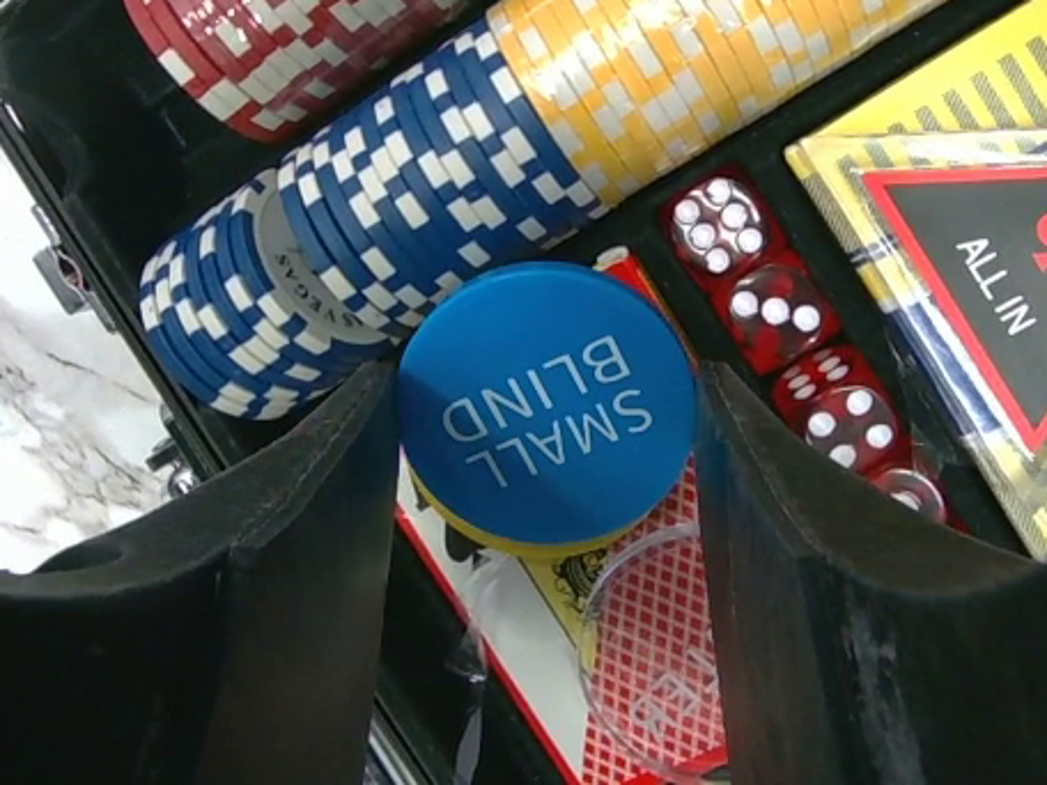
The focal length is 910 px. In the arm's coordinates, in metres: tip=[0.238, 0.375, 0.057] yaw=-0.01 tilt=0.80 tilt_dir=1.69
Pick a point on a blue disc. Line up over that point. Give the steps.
Blue disc: at (545, 398)
Where the gripper would land: (552, 385)
Offset right in the image ~ 0.000 m
Offset up in the image ~ -0.001 m
Image right, in the arm's axes = (cos(yaw), sin(yaw)) = (cos(-0.01), sin(-0.01)) = (1.000, -0.010)
Image up, in the arm's axes = (-sin(yaw), cos(yaw)) = (0.010, 1.000)
Move = offset right * image right + offset up * image up = 0.000 * (1.000, -0.010) + (-0.001) * (0.010, 1.000) = (0.000, -0.001) m
New position = tip + move = (0.238, 0.375) + (0.000, -0.001) = (0.238, 0.374) m
Distance to move = sqrt(0.000**2 + (-0.001)**2) = 0.001 m
Lined up before the move (within 0.02 m)? 0.001 < 0.02, so yes
